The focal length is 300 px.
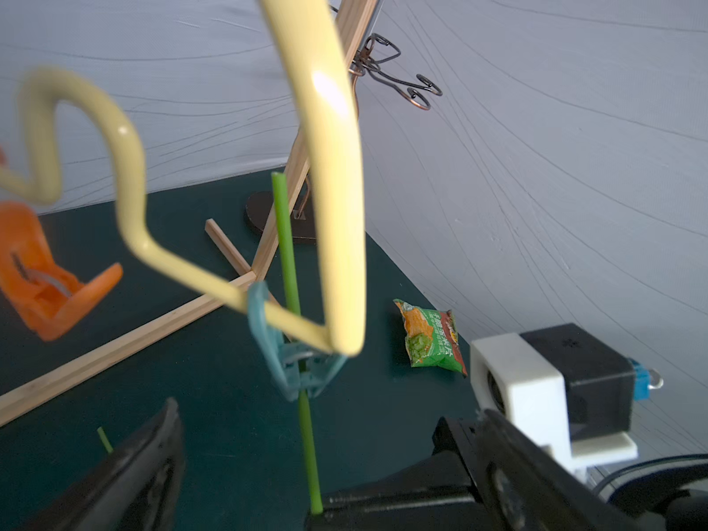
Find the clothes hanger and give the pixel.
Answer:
(339,184)

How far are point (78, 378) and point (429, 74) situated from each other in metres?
0.684

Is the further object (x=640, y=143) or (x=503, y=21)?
(x=503, y=21)

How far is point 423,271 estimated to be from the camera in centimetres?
72.0

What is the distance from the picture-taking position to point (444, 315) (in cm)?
62.1

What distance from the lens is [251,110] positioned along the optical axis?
56.4 cm

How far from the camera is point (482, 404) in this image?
14.0 centimetres

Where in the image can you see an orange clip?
(35, 275)

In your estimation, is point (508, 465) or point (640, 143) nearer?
point (508, 465)

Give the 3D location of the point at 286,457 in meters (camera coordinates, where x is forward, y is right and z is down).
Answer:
(0.379, -0.087, 0.229)

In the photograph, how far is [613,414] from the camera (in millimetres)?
115

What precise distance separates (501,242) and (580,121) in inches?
8.35

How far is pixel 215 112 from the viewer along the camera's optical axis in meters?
0.509

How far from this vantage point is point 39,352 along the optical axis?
1.031ft

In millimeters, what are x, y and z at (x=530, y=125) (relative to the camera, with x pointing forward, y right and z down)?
(502, 284, -213)

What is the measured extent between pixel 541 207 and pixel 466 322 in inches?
10.96

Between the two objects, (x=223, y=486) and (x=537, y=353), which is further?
(x=223, y=486)

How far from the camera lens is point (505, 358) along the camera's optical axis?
0.123 meters

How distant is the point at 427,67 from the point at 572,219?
35.6cm
